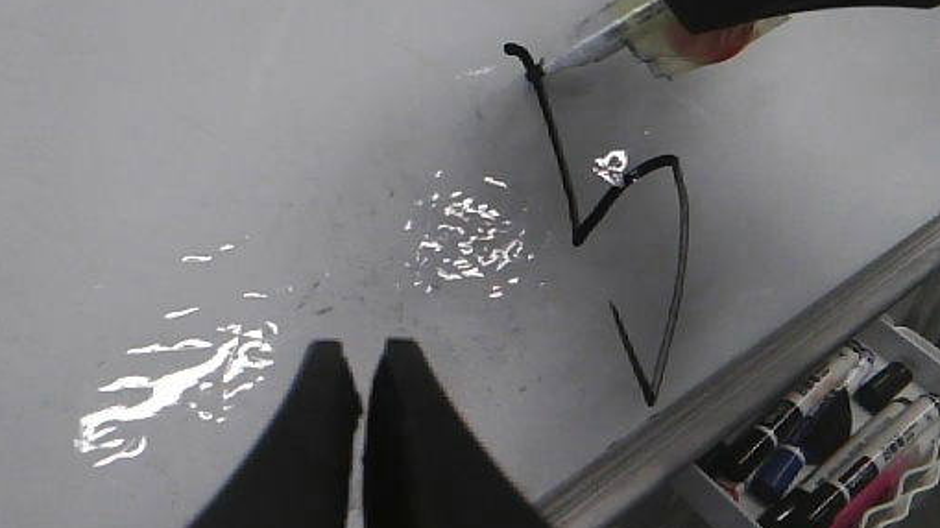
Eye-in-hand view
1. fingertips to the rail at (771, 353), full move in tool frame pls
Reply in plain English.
In the end effector's own frame, reaching the rail at (771, 353) takes a move of 16.0 cm to the right, 12.6 cm down and 20.4 cm forward.
